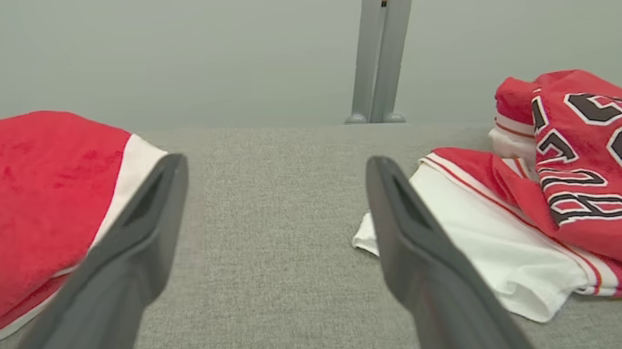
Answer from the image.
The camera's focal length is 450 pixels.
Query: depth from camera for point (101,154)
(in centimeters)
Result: 29.6
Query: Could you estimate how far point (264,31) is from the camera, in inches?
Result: 26.7
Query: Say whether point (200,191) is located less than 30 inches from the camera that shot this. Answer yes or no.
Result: Yes
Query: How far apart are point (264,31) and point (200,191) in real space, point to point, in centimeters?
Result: 41.1
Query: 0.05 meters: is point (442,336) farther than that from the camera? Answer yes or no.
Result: Yes
